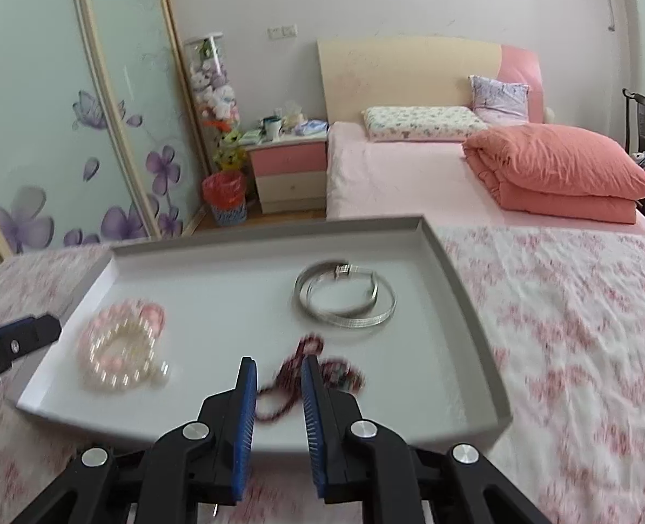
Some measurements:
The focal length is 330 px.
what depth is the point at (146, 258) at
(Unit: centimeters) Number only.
31.2
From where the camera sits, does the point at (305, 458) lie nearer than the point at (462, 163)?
yes
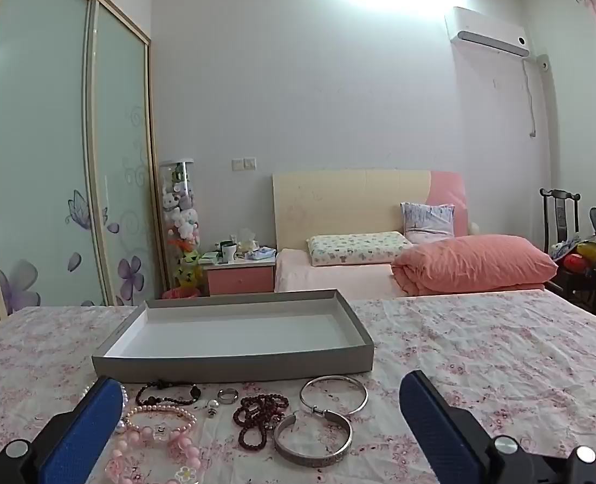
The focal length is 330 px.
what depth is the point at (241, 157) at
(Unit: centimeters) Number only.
236.3
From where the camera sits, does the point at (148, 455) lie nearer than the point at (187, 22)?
yes
